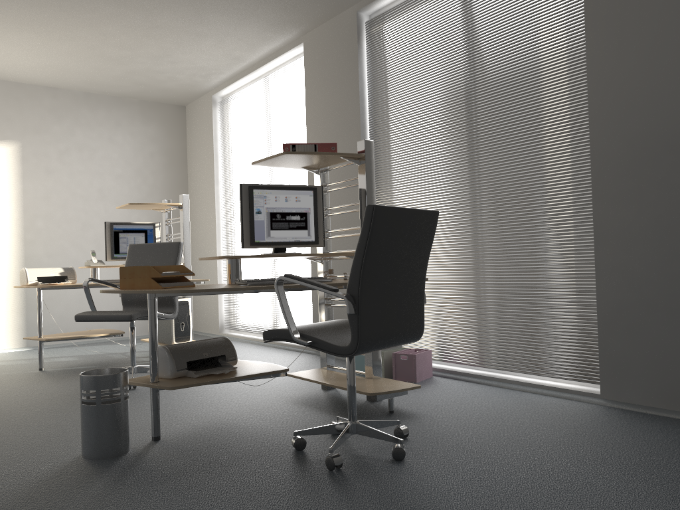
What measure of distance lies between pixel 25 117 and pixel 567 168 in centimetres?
589

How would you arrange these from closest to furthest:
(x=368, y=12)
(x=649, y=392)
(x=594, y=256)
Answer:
(x=649, y=392) < (x=594, y=256) < (x=368, y=12)

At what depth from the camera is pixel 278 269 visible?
6.33m

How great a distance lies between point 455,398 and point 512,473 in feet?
4.16

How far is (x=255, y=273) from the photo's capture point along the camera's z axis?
22.1ft

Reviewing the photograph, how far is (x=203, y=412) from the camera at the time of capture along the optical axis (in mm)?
3375

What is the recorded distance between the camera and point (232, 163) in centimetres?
714

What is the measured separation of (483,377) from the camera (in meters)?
3.91

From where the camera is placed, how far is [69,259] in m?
6.85

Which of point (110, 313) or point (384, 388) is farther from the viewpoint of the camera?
point (110, 313)

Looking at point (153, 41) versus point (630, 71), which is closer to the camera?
point (630, 71)

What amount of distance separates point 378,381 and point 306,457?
97 cm

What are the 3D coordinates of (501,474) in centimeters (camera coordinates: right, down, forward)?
(61, 84, 224)

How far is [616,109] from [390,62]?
6.60 feet

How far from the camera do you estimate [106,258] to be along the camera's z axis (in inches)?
219

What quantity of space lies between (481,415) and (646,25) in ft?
7.19

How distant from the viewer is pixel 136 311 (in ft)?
13.4

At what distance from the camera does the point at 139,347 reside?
21.0 ft

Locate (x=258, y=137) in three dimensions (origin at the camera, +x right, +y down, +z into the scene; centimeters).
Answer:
(-89, -129, 643)

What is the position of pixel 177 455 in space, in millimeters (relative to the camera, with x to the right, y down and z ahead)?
(-718, 888, 2603)

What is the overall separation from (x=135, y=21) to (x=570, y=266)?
4.11 meters

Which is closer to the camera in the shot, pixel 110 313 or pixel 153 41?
pixel 110 313

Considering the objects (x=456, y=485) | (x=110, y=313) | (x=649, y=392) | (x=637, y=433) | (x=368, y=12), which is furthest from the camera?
(x=368, y=12)
